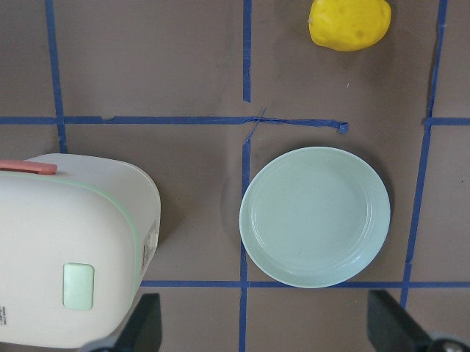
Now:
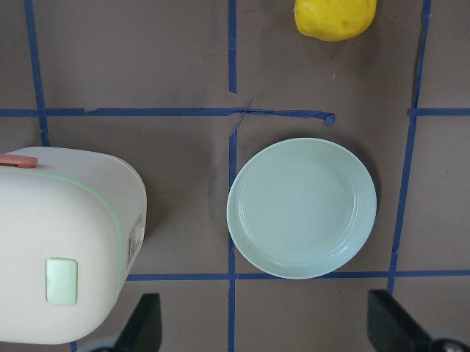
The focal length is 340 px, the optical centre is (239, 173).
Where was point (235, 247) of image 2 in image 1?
[247, 255]
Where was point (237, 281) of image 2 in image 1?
[249, 289]
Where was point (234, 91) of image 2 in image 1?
[248, 100]
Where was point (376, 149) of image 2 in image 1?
[390, 158]
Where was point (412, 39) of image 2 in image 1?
[427, 49]
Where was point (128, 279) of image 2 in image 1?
[141, 285]
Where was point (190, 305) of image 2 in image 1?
[201, 312]
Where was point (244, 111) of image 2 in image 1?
[258, 119]
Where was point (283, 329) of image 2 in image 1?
[295, 338]
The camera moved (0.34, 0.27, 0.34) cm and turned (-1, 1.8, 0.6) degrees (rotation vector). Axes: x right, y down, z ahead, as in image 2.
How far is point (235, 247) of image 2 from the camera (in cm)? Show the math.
Match in image 1: (247, 255)
Lens distortion: small
Corrected for the turn = (247, 255) rotated by (1, -1.8, -0.6) degrees = (237, 249)
Shift in x = 237 − 235 = 2 px, too small to triangulate
Depth by eye ≈ 48.8 cm
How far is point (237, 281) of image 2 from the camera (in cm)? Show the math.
Match in image 1: (249, 289)
Lens distortion: small
Corrected for the turn = (249, 289) rotated by (1, -1.8, -0.6) degrees = (239, 282)
Shift in x = 239 − 237 = 2 px, too small to triangulate
Depth by eye ≈ 50.2 cm
